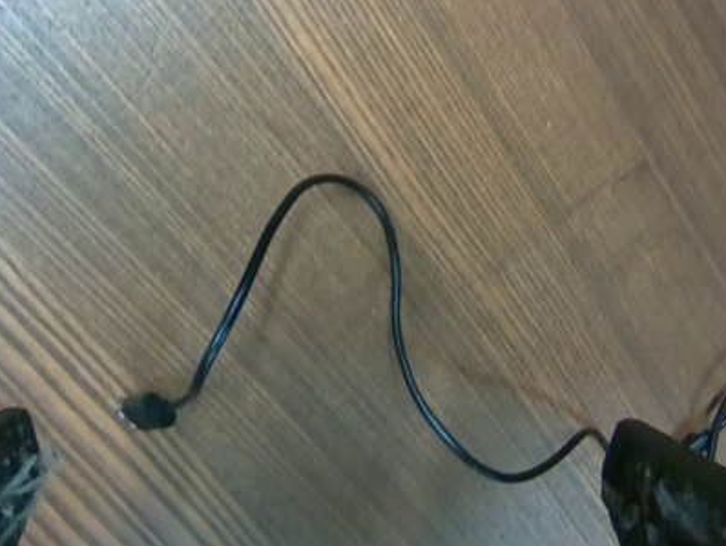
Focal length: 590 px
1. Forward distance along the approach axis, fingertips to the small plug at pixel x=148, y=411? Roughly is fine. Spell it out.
Four inches.
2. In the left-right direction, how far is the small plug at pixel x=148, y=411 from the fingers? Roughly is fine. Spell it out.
Three inches left.
